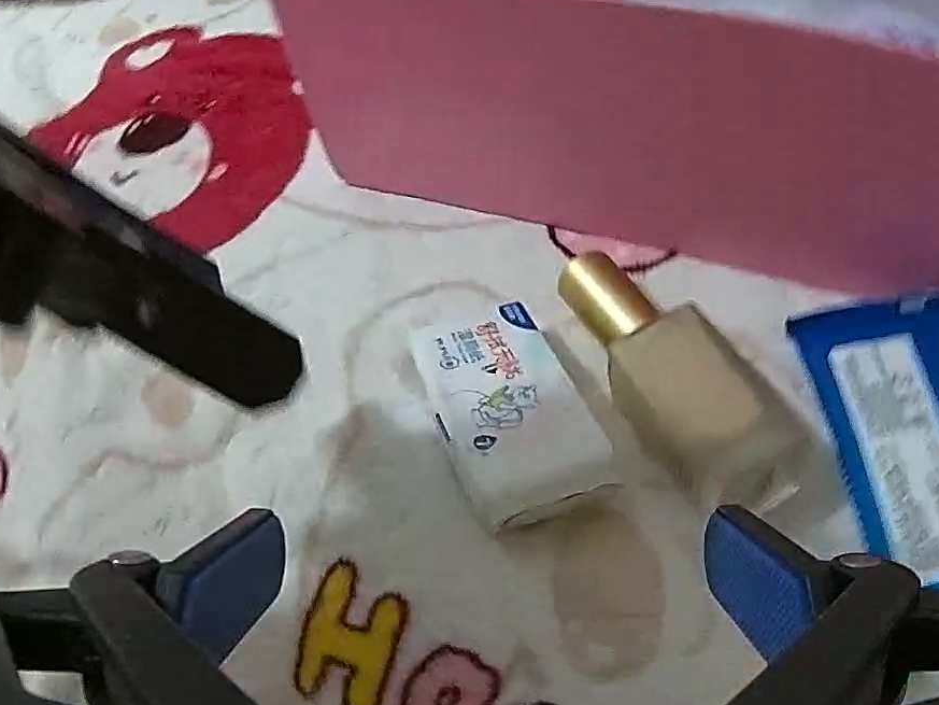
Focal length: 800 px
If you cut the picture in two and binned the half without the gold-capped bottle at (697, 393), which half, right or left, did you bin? Left.
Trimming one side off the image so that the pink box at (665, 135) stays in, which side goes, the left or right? Left.
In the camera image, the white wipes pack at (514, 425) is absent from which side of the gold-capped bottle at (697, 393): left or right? Right.
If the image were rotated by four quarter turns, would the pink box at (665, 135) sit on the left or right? Right.
